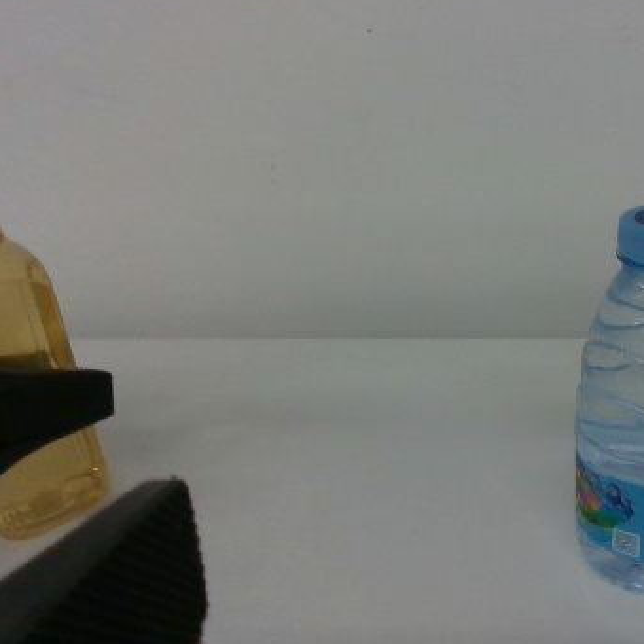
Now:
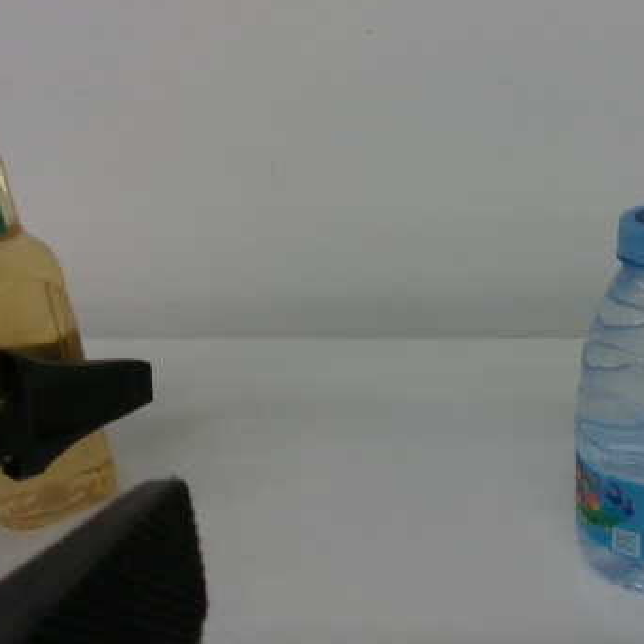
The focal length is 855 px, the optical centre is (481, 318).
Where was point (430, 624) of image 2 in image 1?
[429, 626]
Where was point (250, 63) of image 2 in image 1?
[247, 63]
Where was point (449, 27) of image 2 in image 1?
[447, 26]
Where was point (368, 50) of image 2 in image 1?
[365, 49]
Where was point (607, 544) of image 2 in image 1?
[606, 545]
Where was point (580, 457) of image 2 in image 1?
[580, 457]
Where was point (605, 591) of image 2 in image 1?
[605, 593]
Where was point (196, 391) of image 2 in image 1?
[193, 392]
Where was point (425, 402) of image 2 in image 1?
[423, 403]
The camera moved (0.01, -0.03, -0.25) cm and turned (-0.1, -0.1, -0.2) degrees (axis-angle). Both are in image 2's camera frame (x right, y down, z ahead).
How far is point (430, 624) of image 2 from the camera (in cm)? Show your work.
Match in image 1: (429, 626)
Lens distortion: small
Corrected for the turn = (429, 626) rotated by (0.1, 0.1, 0.2) degrees = (429, 624)
Disparity in x = 429 - 430 = -1 px, too small to triangulate
Depth by eye ≈ 37.2 cm
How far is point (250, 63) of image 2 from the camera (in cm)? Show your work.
Match in image 1: (247, 63)
Lens distortion: small
Corrected for the turn = (247, 63) rotated by (0.1, 0.1, 0.2) degrees = (249, 61)
Disparity in y = 61 - 63 = -2 px, too small to triangulate
Depth by eye ≈ 59.8 cm
